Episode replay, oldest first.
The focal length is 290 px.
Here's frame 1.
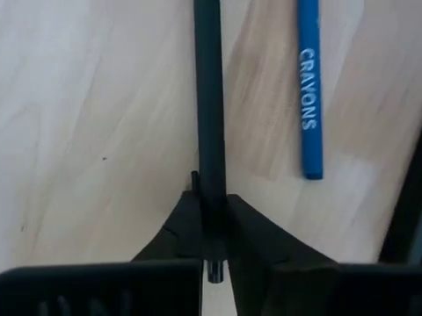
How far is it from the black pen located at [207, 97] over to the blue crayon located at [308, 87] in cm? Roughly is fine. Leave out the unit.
4

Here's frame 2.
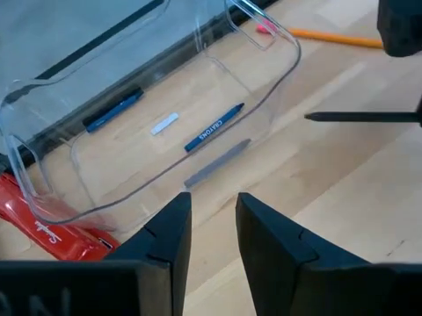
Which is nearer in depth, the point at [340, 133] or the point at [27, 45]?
point at [340, 133]

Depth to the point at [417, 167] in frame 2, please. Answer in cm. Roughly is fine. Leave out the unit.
30

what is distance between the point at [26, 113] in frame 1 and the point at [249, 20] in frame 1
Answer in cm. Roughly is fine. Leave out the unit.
9

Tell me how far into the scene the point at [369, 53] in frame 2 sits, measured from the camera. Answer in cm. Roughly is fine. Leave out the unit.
36

